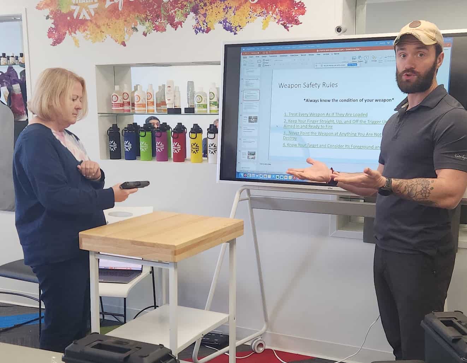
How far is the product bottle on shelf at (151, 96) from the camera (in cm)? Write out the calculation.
Edges: (150, 84), (150, 113)
Actual span ~ 17.9 cm
Span in the image = 113 - 84 = 29 px
Focal length ~ 490 px
Distance = focal length * actual span / span in the image = 490 * 17.9 / 29 = 302.4 cm
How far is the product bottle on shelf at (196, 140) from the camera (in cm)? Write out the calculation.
Edges: (195, 123), (195, 162)
Actual span ~ 23.2 cm
Span in the image = 162 - 123 = 39 px
Distance = focal length * actual span / span in the image = 490 * 23.2 / 39 = 291.5 cm
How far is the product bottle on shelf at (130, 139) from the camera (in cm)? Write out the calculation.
Edges: (128, 124), (131, 160)
Actual span ~ 22.6 cm
Span in the image = sqrt((131 - 128)**2 + (160 - 124)**2) = 36 px
Distance = focal length * actual span / span in the image = 490 * 22.6 / 36 = 307.6 cm
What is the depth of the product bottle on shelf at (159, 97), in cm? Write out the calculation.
Edges: (159, 85), (160, 113)
Actual span ~ 17.0 cm
Span in the image = sqrt((160 - 159)**2 + (113 - 85)**2) = 28 px
Distance = focal length * actual span / span in the image = 490 * 17.0 / 28 = 297.5 cm
